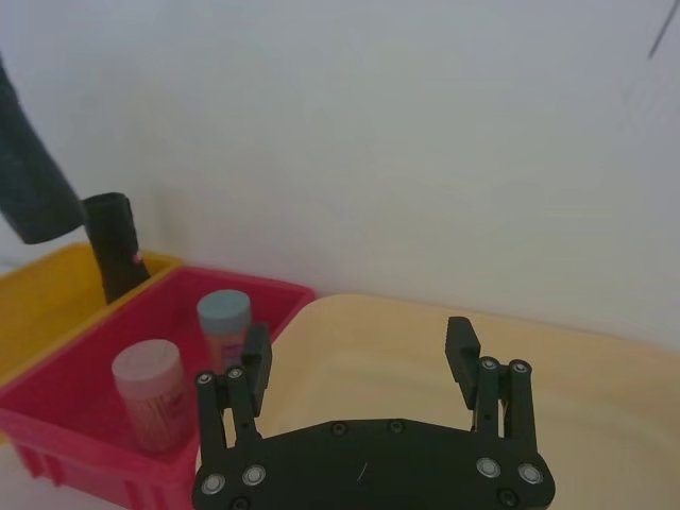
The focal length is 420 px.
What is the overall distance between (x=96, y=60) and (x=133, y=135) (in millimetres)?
82

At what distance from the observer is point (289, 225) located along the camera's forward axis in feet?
1.460

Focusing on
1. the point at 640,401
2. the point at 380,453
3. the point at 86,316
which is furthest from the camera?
the point at 86,316

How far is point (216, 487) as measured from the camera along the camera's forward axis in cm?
10.2

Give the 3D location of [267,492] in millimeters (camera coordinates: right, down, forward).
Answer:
(-18, 58, 100)

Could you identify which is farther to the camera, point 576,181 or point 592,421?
point 592,421

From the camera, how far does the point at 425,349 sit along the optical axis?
41.8cm

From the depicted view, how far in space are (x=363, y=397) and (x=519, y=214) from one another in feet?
0.720

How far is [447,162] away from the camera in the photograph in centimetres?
35.9

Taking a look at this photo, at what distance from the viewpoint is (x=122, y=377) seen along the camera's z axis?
1.011 ft

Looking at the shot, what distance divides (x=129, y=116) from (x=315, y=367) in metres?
0.337

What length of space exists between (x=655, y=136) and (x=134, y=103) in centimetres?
47.5

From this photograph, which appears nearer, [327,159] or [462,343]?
[462,343]

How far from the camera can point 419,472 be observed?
0.340ft

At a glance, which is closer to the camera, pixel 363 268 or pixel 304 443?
pixel 304 443

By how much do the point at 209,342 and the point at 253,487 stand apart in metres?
0.309

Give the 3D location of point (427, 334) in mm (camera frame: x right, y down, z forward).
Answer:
(84, 78, 412)

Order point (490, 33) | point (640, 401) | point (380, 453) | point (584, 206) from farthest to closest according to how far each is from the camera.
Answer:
point (640, 401)
point (584, 206)
point (490, 33)
point (380, 453)

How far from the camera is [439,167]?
14.30 inches

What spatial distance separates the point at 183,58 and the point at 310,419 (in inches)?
14.36

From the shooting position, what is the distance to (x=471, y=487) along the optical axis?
10.0cm

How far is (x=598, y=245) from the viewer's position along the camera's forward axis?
0.338 metres

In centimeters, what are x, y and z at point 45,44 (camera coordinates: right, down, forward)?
(-32.3, -23.0, 45.0)
